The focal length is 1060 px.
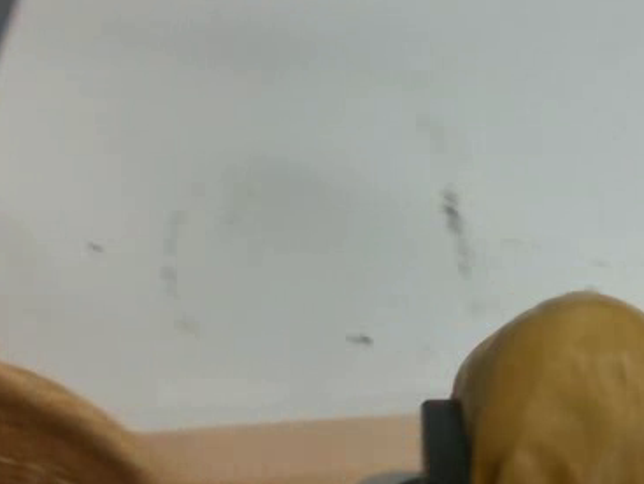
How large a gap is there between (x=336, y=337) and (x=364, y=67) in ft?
0.415

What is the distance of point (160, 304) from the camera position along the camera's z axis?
0.433 m

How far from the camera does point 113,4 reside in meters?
0.504

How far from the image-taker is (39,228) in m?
0.457

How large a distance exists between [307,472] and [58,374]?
0.115m

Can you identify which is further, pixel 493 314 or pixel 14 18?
pixel 14 18

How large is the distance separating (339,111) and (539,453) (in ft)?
1.062

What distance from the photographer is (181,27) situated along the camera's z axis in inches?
19.38

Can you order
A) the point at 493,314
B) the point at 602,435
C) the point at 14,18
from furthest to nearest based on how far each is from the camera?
the point at 14,18
the point at 493,314
the point at 602,435

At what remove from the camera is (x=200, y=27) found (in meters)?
0.491

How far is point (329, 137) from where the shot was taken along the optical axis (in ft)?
1.493

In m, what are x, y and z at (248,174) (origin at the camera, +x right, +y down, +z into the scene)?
(-0.031, -0.029, 0.453)

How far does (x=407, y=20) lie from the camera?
475mm

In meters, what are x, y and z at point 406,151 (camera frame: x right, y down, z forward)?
(0.035, -0.038, 0.446)

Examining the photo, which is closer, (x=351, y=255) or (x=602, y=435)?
(x=602, y=435)

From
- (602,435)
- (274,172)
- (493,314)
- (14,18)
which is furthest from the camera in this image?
(14,18)

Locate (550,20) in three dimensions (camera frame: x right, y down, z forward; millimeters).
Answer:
(100, -98, 463)

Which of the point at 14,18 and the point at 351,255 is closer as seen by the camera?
the point at 351,255

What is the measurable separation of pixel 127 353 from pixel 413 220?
0.126 meters

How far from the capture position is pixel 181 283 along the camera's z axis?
1.429 feet

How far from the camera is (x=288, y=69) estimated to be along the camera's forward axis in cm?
47.3

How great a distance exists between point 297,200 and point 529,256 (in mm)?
99

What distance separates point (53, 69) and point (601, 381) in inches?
15.24
